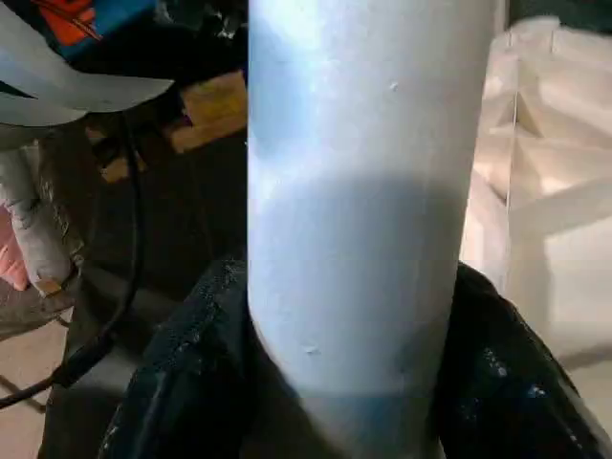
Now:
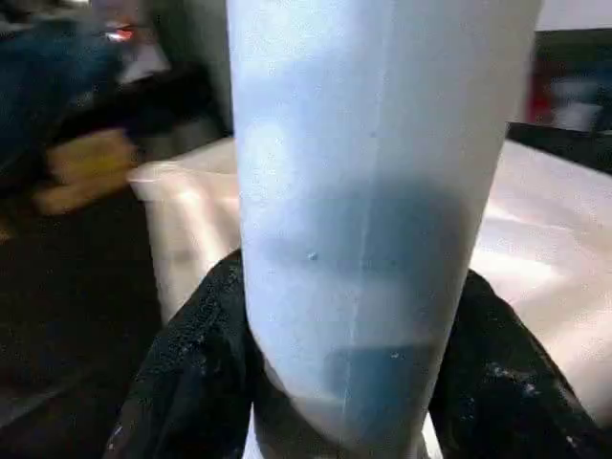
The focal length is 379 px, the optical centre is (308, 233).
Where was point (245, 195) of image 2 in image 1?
moved
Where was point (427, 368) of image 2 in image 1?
on the gripper
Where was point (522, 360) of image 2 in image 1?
on the gripper
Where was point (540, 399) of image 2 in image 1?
on the gripper
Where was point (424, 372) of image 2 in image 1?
on the gripper
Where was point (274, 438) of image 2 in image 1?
on the gripper
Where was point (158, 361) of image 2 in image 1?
on the gripper
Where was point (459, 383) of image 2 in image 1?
on the gripper
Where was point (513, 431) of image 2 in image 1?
on the gripper
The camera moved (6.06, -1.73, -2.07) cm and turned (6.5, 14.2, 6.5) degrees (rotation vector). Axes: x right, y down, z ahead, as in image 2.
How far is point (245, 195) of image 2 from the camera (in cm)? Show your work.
Same point in image 1: it moved, so can't triangulate
Estimated depth ≈ 6.3 cm
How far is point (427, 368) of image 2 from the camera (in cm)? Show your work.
Same point in image 1: it moves with the camera, so can't triangulate
Estimated depth ≈ 7.1 cm
